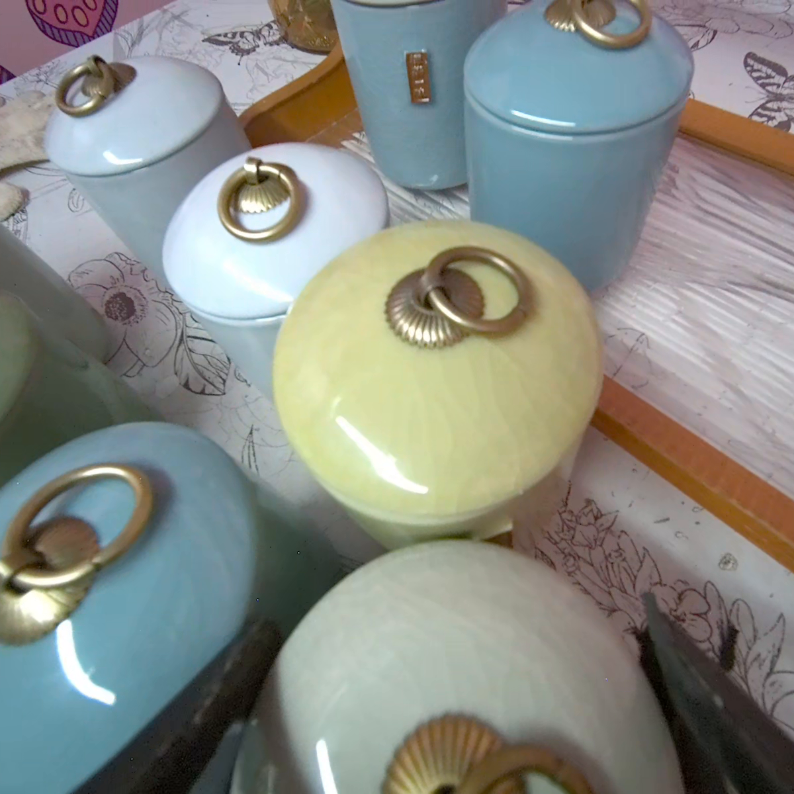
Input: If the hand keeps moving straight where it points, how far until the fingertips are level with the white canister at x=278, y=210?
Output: Close to 7.7 cm.
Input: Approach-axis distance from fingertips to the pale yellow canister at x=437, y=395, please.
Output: That'd be 2.1 cm.
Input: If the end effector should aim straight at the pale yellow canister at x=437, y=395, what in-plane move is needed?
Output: 0.5 cm to the left and 4.5 cm up in the end effector's frame.
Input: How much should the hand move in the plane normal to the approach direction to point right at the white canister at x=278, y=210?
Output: The in-plane displacement from the gripper axis to the white canister at x=278, y=210 amounts to 5.3 cm to the left and 7.3 cm up.
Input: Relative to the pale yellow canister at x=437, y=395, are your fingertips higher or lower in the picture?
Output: The fingertips are lower in the picture.
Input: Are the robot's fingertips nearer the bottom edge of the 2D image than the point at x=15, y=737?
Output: No.
